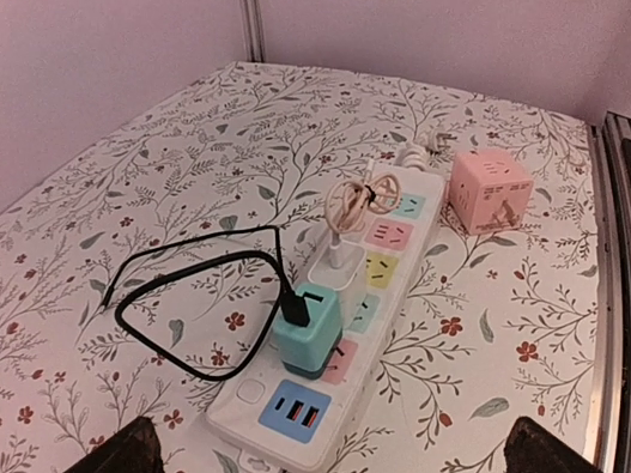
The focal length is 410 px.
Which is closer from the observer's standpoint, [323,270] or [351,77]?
[323,270]

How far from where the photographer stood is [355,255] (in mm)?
259

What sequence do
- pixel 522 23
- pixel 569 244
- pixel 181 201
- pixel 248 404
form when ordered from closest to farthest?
1. pixel 248 404
2. pixel 569 244
3. pixel 181 201
4. pixel 522 23

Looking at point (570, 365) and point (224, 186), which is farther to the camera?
point (224, 186)

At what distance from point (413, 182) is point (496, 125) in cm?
24.8

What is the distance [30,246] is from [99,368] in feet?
0.745

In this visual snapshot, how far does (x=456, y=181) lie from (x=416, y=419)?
0.229 metres

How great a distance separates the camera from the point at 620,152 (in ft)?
1.542

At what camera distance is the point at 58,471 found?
21.9 centimetres

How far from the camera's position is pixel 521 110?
1.877ft

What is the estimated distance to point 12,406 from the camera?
25.5 cm

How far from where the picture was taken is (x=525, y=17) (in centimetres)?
55.7

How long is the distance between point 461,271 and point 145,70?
1.990 feet

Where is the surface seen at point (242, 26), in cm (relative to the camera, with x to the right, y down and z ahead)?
(-16.3, -45.7, 80.4)

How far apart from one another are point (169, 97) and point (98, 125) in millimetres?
158

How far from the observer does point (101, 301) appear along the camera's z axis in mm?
339

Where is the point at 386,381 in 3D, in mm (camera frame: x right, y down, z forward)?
(48, 100, 267)

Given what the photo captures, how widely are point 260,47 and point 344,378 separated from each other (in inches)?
31.87

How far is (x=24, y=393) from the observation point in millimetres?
266

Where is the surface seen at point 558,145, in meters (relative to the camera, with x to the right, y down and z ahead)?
(0.336, -0.127, 0.487)

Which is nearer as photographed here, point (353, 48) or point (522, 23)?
point (522, 23)

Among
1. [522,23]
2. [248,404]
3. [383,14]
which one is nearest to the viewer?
[248,404]

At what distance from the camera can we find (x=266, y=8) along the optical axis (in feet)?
2.578
